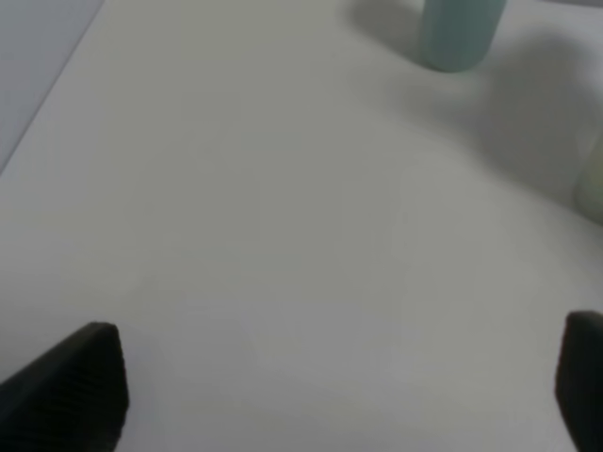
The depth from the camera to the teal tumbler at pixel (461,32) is 44 centimeters.
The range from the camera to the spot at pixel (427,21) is 45 centimeters.
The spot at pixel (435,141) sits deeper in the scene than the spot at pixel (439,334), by 10 centimeters.
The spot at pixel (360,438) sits 29 centimeters from the camera.
